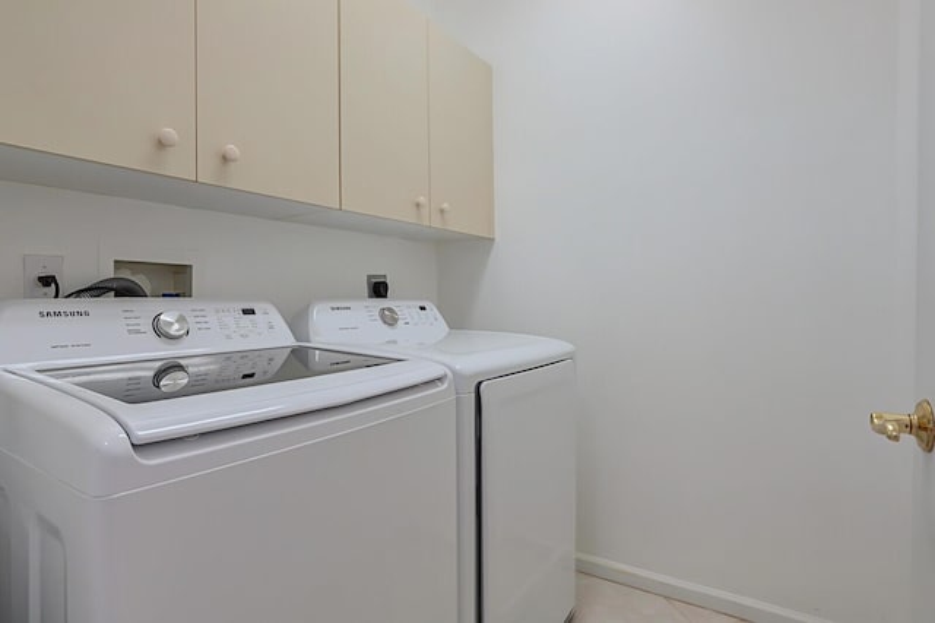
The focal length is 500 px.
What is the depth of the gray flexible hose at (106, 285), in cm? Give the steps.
Endpoints: (64, 296), (148, 295)
Real size ~ 19.9 cm
Apparent size = sqrt((148 - 64)**2 + (296 - 295)**2) = 84 px
Depth = focal length * real size / apparent size = 500 * 19.9 / 84 = 118.5 cm
